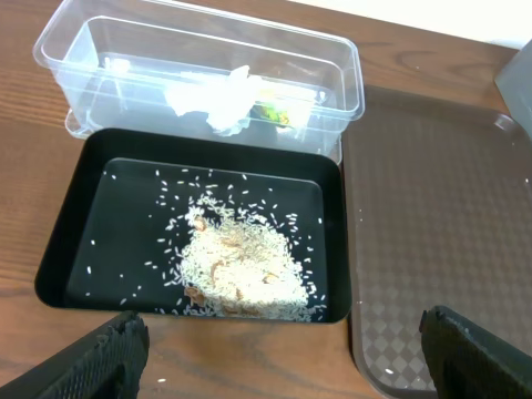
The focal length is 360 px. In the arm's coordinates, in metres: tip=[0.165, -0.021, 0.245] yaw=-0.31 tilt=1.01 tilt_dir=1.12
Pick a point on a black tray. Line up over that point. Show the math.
Black tray: pixel (114, 215)
Going straight down, the gripper lands at: (214, 388)
Gap right in the image ≈ -0.117 m
Gap up in the image ≈ 0.157 m
Image right, in the arm's axes = (cos(yaw), sin(yaw)) = (cos(-0.31), sin(-0.31)) = (0.952, -0.305)
Image up, in the arm's axes = (-sin(yaw), cos(yaw)) = (0.305, 0.952)
Move = gap right * image right + gap up * image up = -0.117 * (0.952, -0.305) + 0.157 * (0.305, 0.952) = (-0.063, 0.185) m
New position = tip + move = (0.165, -0.021) + (-0.063, 0.185) = (0.102, 0.164) m
Length of the move = sqrt((-0.063)^2 + 0.185^2) = 0.195 m
Lined up to begin with (within 0.02 m)? 0.195 >= 0.02, so no
